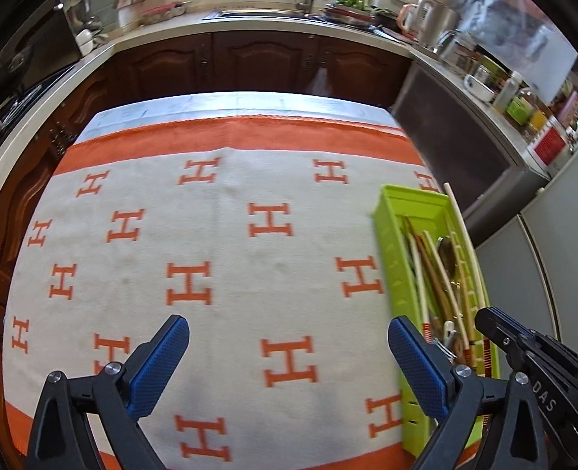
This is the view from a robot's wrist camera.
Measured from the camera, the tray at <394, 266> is 232 millimetres away.
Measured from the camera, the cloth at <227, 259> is 236 millimetres away.
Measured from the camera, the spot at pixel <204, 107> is 383 millimetres away.
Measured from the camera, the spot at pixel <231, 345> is 194 millimetres away.
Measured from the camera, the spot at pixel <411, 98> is 745 millimetres away.
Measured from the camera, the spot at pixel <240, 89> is 779 millimetres away.
